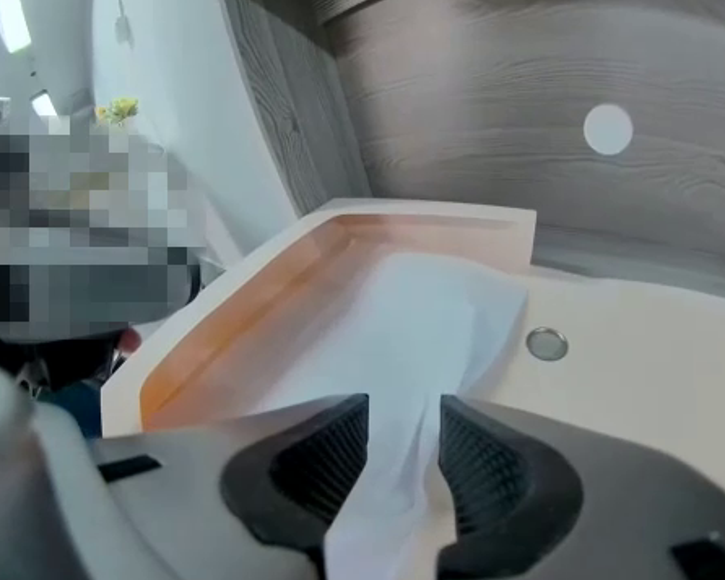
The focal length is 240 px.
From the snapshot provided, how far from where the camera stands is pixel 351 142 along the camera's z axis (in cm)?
30.9

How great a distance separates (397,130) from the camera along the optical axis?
10.60 inches

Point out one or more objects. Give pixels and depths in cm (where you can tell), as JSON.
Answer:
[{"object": "sheet", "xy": [412, 324]}, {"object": "folder", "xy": [672, 372]}, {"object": "small round stud", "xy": [545, 343], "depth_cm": 13.8}]

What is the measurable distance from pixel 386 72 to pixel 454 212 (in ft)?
0.644

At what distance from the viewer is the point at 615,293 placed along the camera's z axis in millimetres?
133

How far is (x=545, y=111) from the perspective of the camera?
0.156 m

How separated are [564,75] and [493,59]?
0.069 m

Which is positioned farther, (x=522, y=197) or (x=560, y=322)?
(x=522, y=197)

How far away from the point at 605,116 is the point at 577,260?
5.60 inches

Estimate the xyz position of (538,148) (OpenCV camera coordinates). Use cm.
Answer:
(17.1, -14.4, 18.3)

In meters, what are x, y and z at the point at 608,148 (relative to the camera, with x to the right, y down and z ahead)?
(0.222, -0.133, 0.136)

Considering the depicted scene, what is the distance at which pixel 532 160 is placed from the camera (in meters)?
0.194

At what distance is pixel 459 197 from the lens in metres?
0.278

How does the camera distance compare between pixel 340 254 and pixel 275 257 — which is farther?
pixel 340 254

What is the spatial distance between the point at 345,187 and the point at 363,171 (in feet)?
0.143

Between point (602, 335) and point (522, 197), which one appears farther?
point (522, 197)

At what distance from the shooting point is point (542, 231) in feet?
0.747

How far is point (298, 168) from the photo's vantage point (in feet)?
0.871
